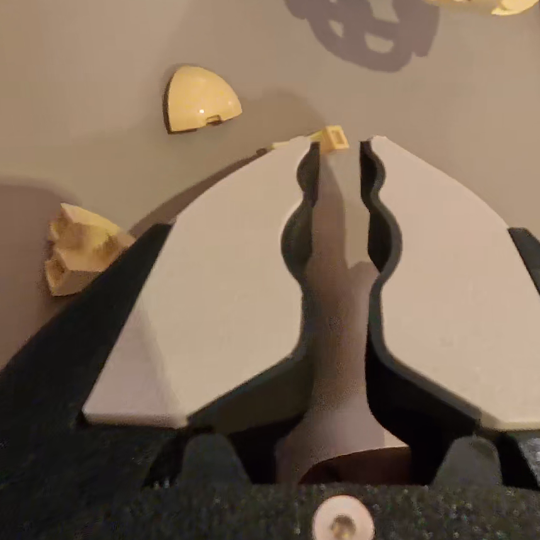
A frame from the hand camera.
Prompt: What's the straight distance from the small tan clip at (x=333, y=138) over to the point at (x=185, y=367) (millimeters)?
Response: 103 mm

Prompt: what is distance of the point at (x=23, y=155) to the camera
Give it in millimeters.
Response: 137 mm

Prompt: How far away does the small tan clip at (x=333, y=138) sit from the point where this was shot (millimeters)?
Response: 156 mm

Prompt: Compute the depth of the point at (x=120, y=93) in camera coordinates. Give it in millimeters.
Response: 146 mm

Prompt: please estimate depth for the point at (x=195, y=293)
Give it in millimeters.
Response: 85 mm

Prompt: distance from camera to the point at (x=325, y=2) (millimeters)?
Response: 172 mm

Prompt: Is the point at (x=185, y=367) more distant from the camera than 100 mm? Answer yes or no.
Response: no

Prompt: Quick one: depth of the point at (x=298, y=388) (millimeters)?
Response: 77 mm

